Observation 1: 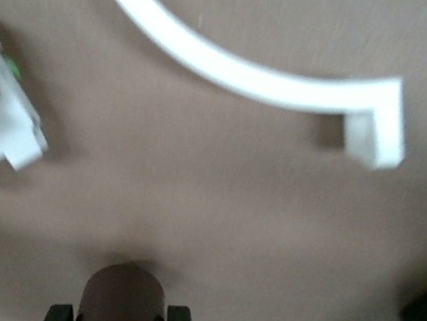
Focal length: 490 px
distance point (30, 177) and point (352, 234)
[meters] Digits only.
0.116
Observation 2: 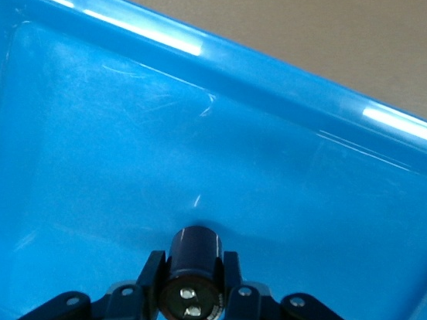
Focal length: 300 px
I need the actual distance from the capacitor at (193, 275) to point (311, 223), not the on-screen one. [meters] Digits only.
0.086
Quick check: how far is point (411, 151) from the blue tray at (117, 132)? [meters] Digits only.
0.160
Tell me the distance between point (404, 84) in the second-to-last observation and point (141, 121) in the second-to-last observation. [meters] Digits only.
0.087
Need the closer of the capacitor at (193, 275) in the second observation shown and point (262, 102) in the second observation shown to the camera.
capacitor at (193, 275) in the second observation shown
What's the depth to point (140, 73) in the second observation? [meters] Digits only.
0.163
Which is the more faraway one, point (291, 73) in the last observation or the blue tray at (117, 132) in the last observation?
blue tray at (117, 132) in the last observation
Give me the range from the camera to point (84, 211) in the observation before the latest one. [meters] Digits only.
0.167
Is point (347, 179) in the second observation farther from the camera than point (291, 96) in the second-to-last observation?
yes
